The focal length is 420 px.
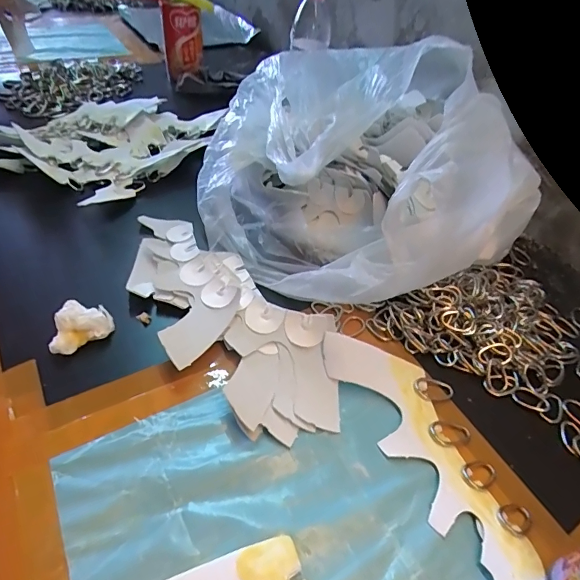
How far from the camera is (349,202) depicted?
469 mm

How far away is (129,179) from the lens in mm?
500

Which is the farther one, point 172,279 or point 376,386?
point 172,279

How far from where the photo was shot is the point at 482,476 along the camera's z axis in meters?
0.302

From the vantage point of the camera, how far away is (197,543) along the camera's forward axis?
260 millimetres

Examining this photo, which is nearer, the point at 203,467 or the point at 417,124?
the point at 203,467

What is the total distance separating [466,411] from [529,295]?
158mm

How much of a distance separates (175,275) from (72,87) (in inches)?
18.43

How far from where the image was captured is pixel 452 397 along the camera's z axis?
13.71 inches

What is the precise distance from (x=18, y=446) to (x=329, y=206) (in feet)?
1.197

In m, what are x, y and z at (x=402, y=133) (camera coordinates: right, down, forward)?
(0.127, -0.178, 0.475)

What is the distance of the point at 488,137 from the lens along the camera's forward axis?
378mm

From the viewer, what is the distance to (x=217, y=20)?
3.114ft

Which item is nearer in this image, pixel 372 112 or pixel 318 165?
pixel 318 165

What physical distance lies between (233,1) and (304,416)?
1.044m

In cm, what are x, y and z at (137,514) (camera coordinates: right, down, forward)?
(-9.7, 14.3, 26.7)

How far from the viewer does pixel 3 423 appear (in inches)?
11.82

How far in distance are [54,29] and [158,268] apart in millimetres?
707

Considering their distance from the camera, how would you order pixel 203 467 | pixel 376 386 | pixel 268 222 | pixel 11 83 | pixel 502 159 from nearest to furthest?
pixel 203 467
pixel 376 386
pixel 502 159
pixel 268 222
pixel 11 83

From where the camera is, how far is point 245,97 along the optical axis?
49.6 centimetres

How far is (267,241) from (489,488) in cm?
29.7

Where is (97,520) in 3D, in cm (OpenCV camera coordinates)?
(-12.0, 14.5, 26.2)

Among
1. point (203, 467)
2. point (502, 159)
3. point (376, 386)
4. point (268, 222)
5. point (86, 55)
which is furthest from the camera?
point (86, 55)
